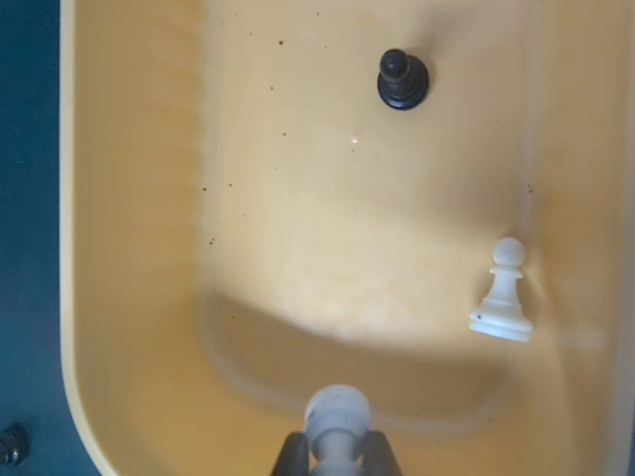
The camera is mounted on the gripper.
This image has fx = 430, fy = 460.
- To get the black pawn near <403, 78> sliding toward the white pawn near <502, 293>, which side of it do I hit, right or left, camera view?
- left
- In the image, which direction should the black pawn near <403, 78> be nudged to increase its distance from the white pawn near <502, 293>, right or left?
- left
